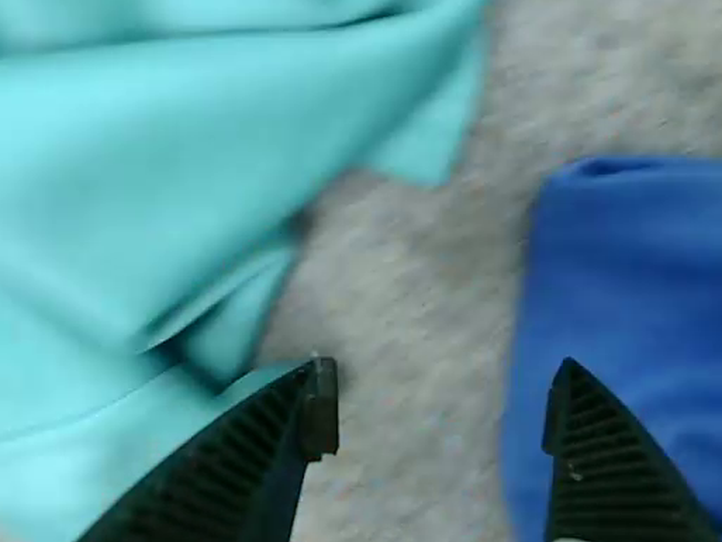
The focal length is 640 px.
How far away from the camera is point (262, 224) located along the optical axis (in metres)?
0.147

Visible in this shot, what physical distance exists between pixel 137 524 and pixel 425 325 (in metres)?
0.091

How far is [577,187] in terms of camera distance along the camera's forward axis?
0.139m

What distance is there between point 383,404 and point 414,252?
0.046m

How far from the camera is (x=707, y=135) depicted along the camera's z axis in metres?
0.140

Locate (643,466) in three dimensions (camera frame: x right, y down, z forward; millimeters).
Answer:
(42, 29, 95)

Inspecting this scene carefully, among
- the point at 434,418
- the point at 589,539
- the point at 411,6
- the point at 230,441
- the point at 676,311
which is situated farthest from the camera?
the point at 434,418

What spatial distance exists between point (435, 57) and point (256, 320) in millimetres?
77

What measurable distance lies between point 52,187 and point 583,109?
11.6 cm

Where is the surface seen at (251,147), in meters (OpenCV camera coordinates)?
(-0.024, -0.027, 0.138)

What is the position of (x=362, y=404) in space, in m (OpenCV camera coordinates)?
(0.000, 0.036, 0.174)

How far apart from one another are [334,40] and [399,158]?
29 mm

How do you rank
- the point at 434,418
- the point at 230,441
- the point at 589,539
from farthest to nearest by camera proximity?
1. the point at 434,418
2. the point at 230,441
3. the point at 589,539

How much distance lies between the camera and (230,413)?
111mm

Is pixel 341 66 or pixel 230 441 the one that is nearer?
pixel 230 441

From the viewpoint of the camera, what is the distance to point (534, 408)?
16.9 cm

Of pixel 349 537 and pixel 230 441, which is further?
pixel 349 537

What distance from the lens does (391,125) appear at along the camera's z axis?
0.449 ft

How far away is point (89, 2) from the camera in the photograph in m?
0.129

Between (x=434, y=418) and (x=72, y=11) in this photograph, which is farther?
(x=434, y=418)

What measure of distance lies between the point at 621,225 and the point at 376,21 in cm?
6.9

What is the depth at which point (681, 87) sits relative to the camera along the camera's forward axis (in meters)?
0.136

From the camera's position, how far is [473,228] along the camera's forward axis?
0.151 m
